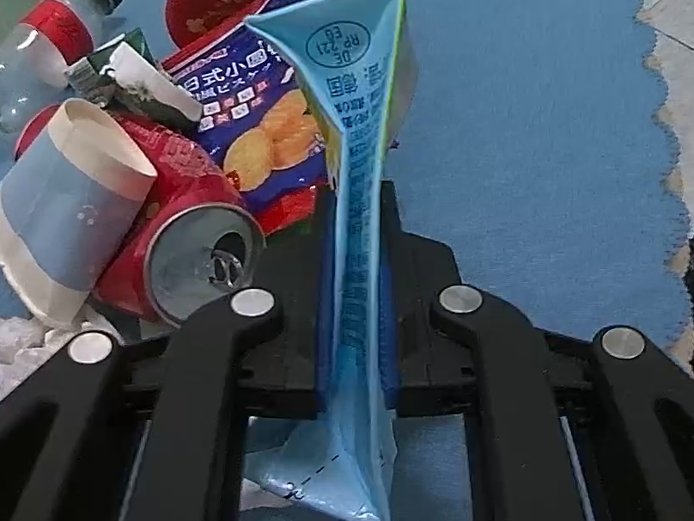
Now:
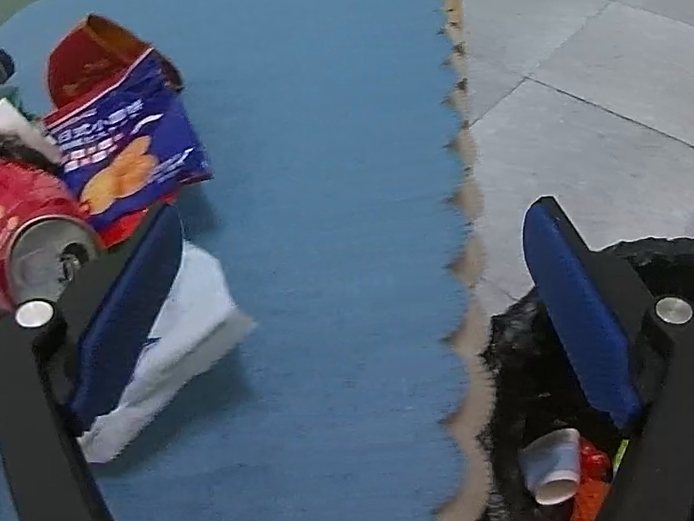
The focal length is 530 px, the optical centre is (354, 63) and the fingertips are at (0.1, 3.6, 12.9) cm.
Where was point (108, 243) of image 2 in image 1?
[268, 230]
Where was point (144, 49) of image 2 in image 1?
out of view
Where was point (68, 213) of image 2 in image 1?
[223, 199]
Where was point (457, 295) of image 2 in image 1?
[679, 296]
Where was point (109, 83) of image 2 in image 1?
[242, 17]
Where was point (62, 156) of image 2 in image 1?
[198, 114]
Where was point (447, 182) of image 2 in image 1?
[656, 159]
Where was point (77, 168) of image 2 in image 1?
[213, 128]
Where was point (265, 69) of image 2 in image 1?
[425, 6]
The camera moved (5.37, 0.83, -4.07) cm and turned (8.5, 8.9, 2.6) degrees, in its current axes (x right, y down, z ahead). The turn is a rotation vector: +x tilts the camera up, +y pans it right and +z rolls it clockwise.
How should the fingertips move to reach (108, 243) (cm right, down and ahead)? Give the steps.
In image 1: (268, 230)
Lens distortion: too large to triangulate
Depth ~ 20.9 cm
Right of the camera ~ -11.0 cm
Down from the camera ~ 8.1 cm
Offset = (right, down, depth) - fingertips = (-11.0, 8.1, 20.9) - (0.1, 3.6, 12.9) = (-11.1, 4.5, 8.0) cm
Between the fingers? no
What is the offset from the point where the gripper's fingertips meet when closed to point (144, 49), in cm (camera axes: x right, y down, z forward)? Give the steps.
In image 1: out of view, so can't triangulate
Depth ~ 31.4 cm
Right of the camera ~ -13.2 cm
Down from the camera ~ -0.9 cm
Offset = (right, down, depth) - fingertips = (-13.2, -0.9, 31.4) - (0.1, 3.6, 12.9) = (-13.3, -4.5, 18.5) cm
Between the fingers? no
